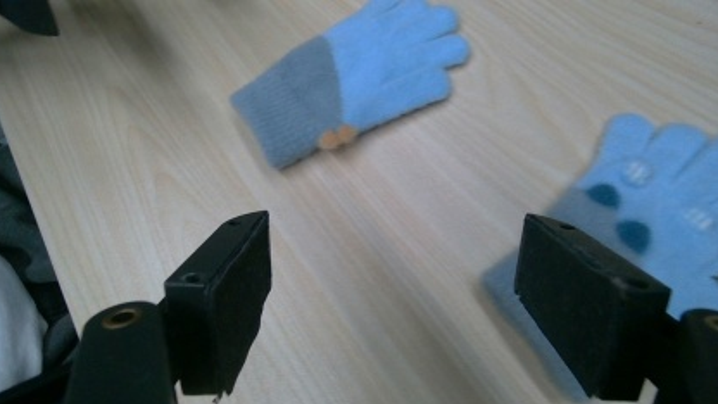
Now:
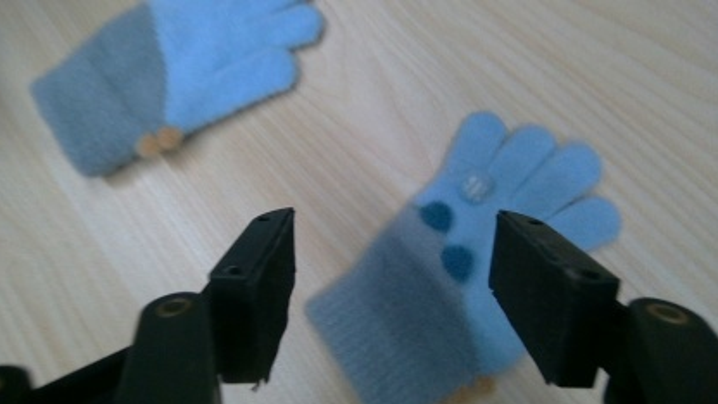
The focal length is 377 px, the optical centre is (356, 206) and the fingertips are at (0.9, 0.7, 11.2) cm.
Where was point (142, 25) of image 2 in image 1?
[320, 49]
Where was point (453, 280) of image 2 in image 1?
[633, 251]
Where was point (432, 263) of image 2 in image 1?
[608, 235]
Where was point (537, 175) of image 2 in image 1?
[696, 162]
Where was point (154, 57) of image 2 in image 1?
[330, 74]
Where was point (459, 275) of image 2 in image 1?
[638, 246]
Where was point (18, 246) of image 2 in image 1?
[203, 226]
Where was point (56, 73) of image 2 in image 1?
[253, 85]
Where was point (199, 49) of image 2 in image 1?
[367, 67]
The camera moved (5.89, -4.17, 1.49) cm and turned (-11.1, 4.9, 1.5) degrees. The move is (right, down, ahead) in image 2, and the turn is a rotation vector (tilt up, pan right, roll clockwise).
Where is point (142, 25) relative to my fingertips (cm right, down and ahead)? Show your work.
In image 1: (320, 49)
Lens distortion: small
Corrected for the turn = (320, 49) rotated by (11.1, -4.9, -1.5) degrees = (275, -47)
Shift in x = 275 - 142 = 133 px
Pixels from centre = 275 - 356 = -81 px
Depth = (focal length * move right - pixels from centre * move ahead) / shift = (377 * 5.89 - (-81) * 1.49) / 133 = (2220.53 - (-120.69)) / 133 = 2341.22 / 133 = 17.6 cm
Right of the camera: about -10.1 cm
Down from the camera: about -8.6 cm
From the fingertips = (right, down, depth) - fingertips = (-10.1, -8.6, 17.6) - (0.9, 0.7, 11.2) = (-11.0, -9.3, 6.4) cm
Between the fingers? no
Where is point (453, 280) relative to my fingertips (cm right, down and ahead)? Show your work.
In image 1: (633, 251)
Lens distortion: small
Corrected for the turn = (633, 251) rotated by (11.1, -4.9, -1.5) degrees = (586, 171)
Shift in x = 586 - 453 = 133 px
Pixels from centre = 586 - 356 = 230 px
Depth = (focal length * move right - pixels from centre * move ahead) / shift = (377 * 5.89 - 230 * 1.49) / 133 = (2220.53 - 342.7) / 133 = 1877.83 / 133 = 14.1 cm
Right of the camera = (x - centre x) * depth / focal length = (453 - 356) * 14.1 / 377 = 3.6 cm
Down from the camera = (y - centre y) * depth / focal length = (280 - 206) * 14.1 / 377 = 2.8 cm
From the fingertips = (right, down, depth) - fingertips = (3.6, 2.8, 14.1) - (0.9, 0.7, 11.2) = (2.7, 2.1, 2.9) cm
Between the fingers? no
